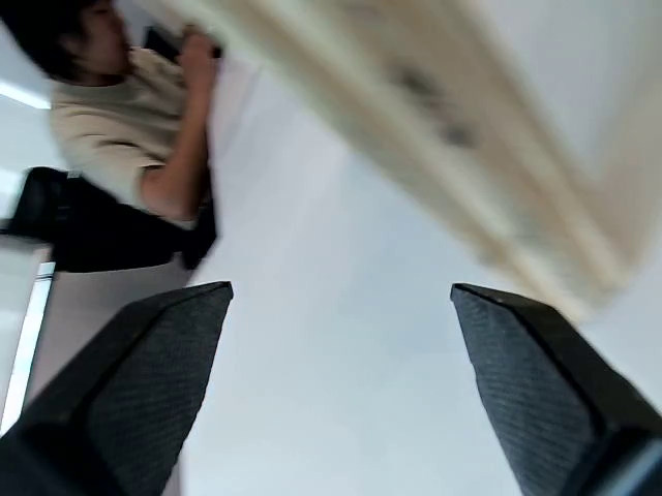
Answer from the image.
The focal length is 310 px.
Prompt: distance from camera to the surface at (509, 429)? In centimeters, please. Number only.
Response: 7.0

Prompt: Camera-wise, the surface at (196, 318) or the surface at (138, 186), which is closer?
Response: surface at (196, 318)

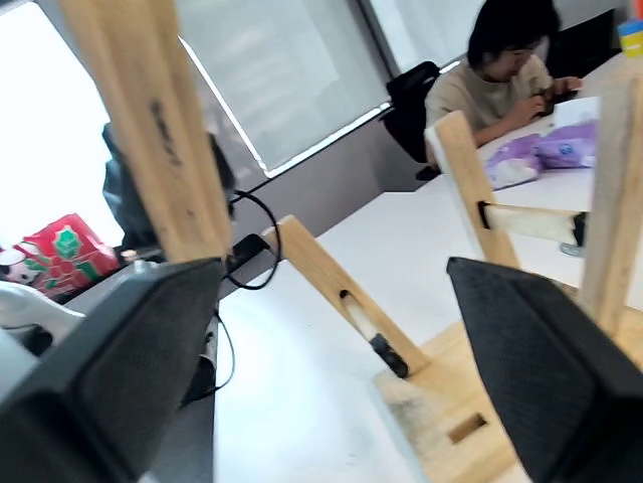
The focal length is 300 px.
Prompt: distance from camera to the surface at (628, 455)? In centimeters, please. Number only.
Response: 4.5

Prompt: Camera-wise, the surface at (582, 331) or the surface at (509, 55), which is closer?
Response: surface at (582, 331)

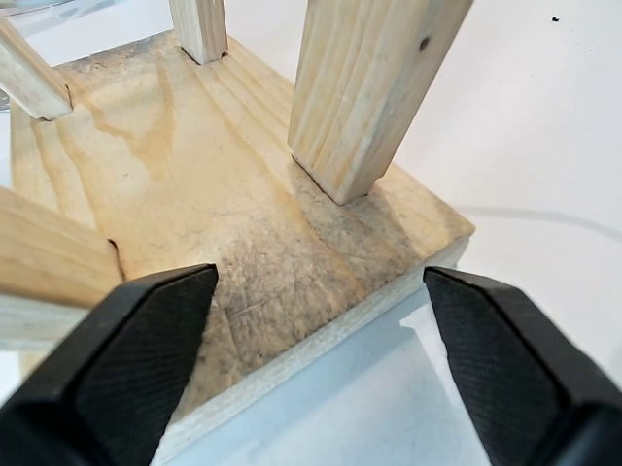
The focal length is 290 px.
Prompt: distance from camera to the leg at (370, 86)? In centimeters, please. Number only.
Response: 8.8

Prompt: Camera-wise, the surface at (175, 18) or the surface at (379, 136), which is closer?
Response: surface at (379, 136)

